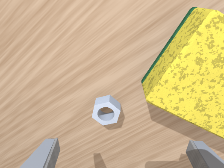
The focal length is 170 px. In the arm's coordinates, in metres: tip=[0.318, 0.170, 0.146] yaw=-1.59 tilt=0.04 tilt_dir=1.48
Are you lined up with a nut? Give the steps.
Nut: pixel (106, 116)
Where the gripper would land: (121, 102)
Offset right in the picture ≈ -0.015 m
Offset up in the picture ≈ -0.014 m
Picture right, in the arm's axes = (cos(yaw), sin(yaw)) = (cos(-1.59), sin(-1.59)) = (-0.019, -1.000)
Picture up, in the arm's axes = (-sin(yaw), cos(yaw)) = (1.000, -0.019)
Move = offset right · picture right + offset up · picture up = -0.015 · (-0.019, -1.000) + (-0.014) · (1.000, -0.019) = (-0.014, 0.015) m
Target = tip + move = (0.318, 0.170) + (-0.014, 0.015) = (0.304, 0.185) m
Length of the move = √((-0.014)² + 0.015²) = 0.021 m
Lined up (within 0.02 m)? 0.021 ≥ 0.02, so no
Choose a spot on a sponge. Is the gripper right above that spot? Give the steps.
Sponge: pixel (202, 74)
Where the gripper would land: (121, 102)
Offset right in the picture ≈ 0.052 m
Offset up in the picture ≈ 0.047 m
Picture right, in the arm's axes = (cos(yaw), sin(yaw)) = (cos(-1.59), sin(-1.59)) = (-0.019, -1.000)
Picture up, in the arm's axes = (-sin(yaw), cos(yaw)) = (1.000, -0.019)
Move = offset right · picture right + offset up · picture up = 0.052 · (-0.019, -1.000) + 0.047 · (1.000, -0.019) = (0.046, -0.053) m
Target = tip + move = (0.318, 0.170) + (0.046, -0.053) = (0.364, 0.117) m
Length of the move = √(0.046² + (-0.053)²) = 0.070 m
Lined up (within 0.02 m)? 0.070 ≥ 0.02, so no
